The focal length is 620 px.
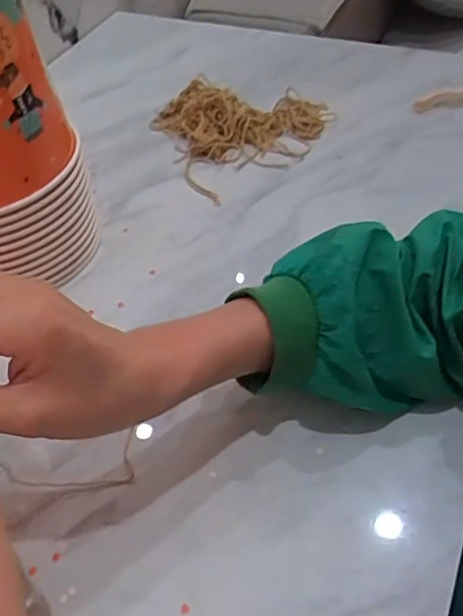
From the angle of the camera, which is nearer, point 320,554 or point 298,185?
point 320,554

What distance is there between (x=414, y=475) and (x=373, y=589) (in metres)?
0.079

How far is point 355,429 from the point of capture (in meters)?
0.414

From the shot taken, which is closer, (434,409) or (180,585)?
(180,585)

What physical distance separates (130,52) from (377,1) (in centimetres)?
63.0

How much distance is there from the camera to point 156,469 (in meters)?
0.398

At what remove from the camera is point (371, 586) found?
0.344 meters

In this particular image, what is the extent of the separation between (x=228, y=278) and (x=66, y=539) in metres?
0.248

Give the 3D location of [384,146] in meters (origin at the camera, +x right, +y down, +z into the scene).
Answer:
(0.153, -0.163, 0.638)

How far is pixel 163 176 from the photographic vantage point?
2.035ft

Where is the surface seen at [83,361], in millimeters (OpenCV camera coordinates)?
(-67, 25, 277)

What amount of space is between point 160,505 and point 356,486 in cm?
12.3

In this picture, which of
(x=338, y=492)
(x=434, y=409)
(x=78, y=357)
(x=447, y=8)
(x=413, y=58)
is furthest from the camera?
(x=447, y=8)

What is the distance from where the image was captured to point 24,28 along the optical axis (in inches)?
16.55

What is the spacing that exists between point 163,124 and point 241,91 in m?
0.115

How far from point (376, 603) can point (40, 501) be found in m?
0.209

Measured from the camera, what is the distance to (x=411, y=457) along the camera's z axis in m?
0.399

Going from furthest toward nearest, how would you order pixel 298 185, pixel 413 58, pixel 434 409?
pixel 413 58, pixel 298 185, pixel 434 409

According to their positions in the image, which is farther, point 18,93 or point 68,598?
point 18,93

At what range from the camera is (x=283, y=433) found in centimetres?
41.3

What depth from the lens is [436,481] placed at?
38.7cm

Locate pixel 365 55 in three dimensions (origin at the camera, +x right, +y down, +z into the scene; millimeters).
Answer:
(162, -306, 770)

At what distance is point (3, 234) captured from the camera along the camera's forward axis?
1.511ft
